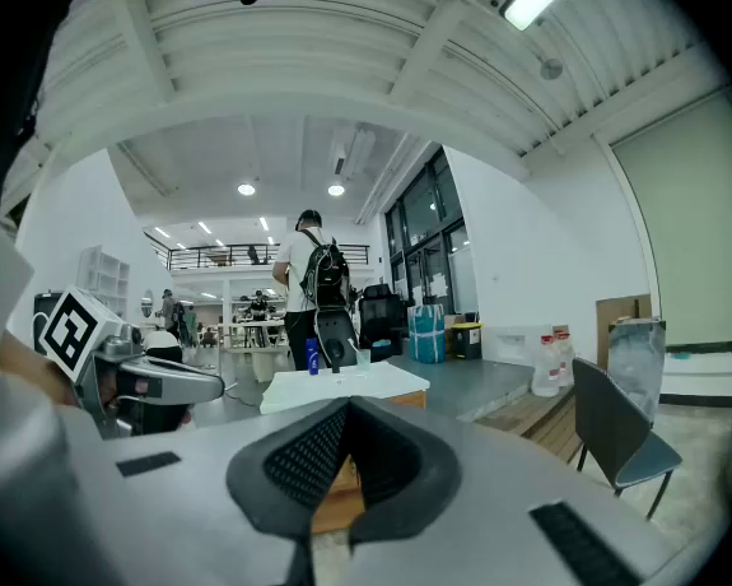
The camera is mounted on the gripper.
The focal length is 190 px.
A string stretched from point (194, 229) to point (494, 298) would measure 8.23 meters.
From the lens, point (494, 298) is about 2.68 meters away.
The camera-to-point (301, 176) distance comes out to 4.89 meters.
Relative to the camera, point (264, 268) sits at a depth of 5.49 meters.
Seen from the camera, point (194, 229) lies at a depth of 4.84 meters.
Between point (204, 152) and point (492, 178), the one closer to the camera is point (492, 178).
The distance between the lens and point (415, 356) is 3.06 meters.
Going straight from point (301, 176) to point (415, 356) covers 5.48 meters.
